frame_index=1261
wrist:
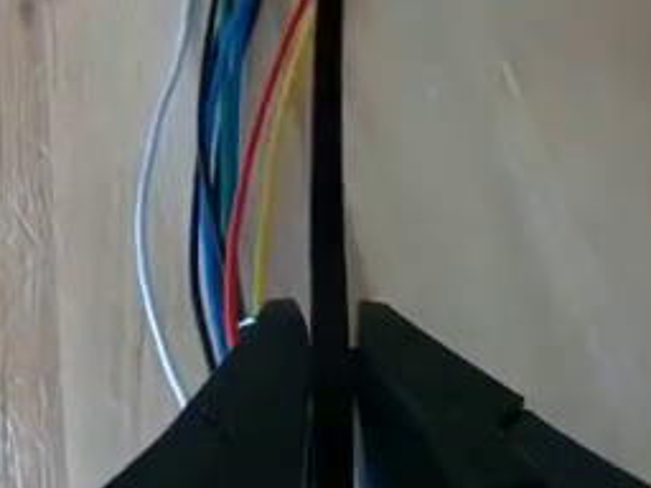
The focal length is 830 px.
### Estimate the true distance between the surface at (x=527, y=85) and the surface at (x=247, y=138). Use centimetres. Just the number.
7.0

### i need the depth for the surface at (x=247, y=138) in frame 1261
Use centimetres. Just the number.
20.7

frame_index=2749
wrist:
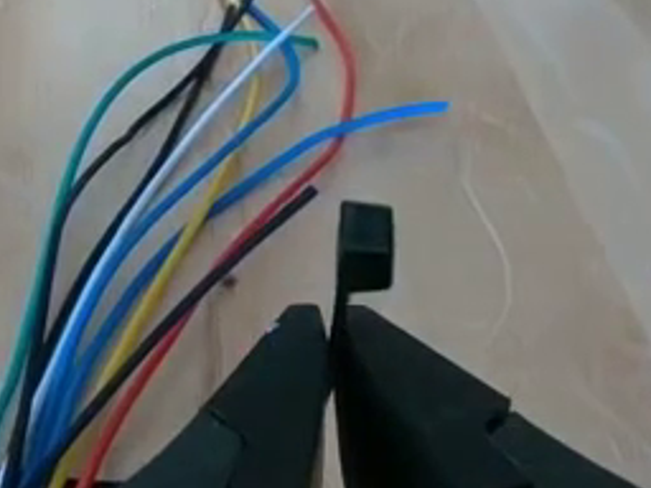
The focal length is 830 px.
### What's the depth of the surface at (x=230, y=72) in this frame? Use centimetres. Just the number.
23.6

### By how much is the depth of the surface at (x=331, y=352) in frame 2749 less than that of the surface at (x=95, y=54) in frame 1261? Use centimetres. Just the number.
15.8

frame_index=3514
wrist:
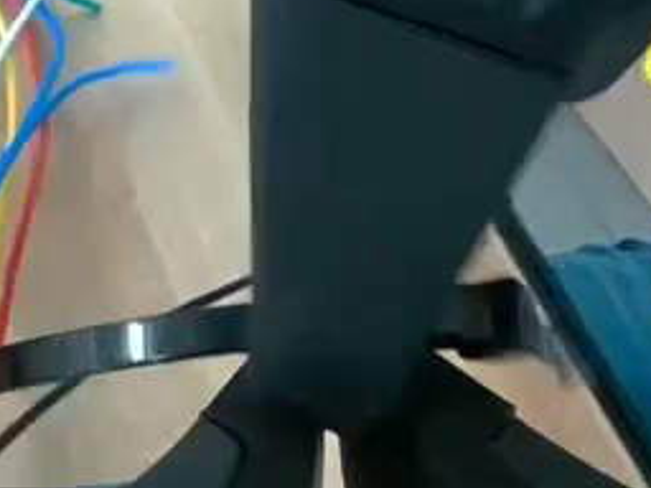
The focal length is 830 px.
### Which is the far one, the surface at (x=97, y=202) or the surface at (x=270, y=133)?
surface at (x=97, y=202)

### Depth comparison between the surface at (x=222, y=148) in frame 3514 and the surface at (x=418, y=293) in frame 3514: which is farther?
surface at (x=222, y=148) in frame 3514

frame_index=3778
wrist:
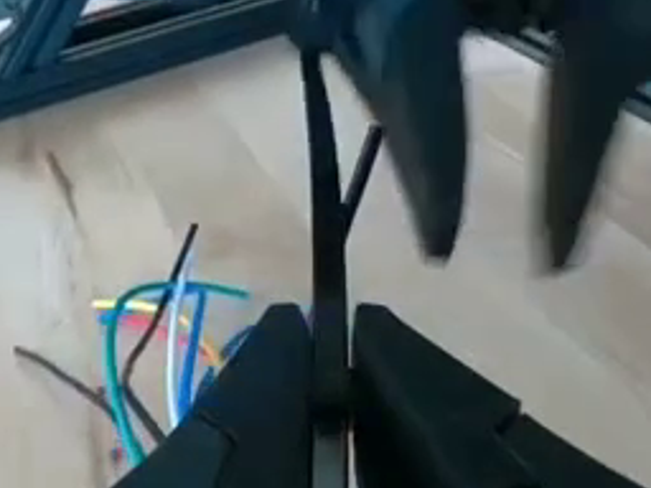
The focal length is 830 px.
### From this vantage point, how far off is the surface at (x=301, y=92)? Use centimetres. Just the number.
40.4

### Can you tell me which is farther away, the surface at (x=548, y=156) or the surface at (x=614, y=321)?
surface at (x=614, y=321)

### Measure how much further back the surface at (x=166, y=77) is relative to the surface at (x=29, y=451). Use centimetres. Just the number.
21.2

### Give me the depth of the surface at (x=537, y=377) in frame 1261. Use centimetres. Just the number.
15.5

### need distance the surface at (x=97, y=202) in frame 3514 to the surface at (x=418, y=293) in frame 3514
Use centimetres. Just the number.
13.5

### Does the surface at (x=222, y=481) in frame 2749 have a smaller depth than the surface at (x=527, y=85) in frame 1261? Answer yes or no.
yes

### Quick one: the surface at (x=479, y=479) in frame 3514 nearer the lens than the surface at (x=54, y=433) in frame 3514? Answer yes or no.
yes

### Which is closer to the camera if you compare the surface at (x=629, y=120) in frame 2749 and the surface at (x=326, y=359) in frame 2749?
surface at (x=326, y=359) in frame 2749

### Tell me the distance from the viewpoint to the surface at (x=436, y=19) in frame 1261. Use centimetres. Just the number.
19.3

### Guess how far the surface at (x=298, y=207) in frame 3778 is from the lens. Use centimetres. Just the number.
31.8

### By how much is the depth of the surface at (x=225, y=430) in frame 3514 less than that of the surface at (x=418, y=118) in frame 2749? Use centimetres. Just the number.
15.6

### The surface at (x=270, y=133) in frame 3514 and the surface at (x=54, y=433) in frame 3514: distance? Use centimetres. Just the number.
10.8

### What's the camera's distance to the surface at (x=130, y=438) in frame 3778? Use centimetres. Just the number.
23.1

